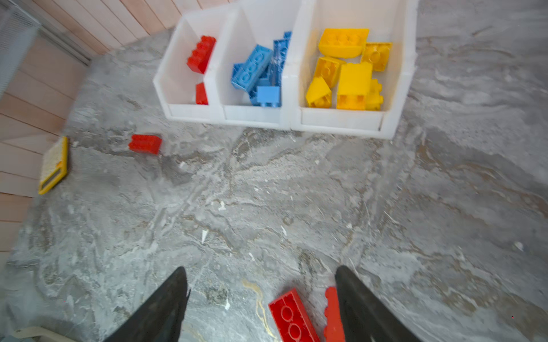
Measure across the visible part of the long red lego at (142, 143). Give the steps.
Real size ≈ 6.4 cm
Endpoints: (130, 142), (160, 145)
Size in the image = √((160 − 130)² + (145 − 142)²) = 30 px
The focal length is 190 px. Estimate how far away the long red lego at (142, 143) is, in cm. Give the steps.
Distance from the camera = focal length × real size / size in the image = 190 × 6.4 / 30 = 40.5 cm
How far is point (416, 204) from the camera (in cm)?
21.2
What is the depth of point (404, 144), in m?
0.233
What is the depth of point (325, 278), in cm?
22.1
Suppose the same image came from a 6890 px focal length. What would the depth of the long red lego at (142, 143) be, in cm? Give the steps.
Distance from the camera = focal length × real size / size in the image = 6890 × 6.4 / 30 = 1469.9 cm
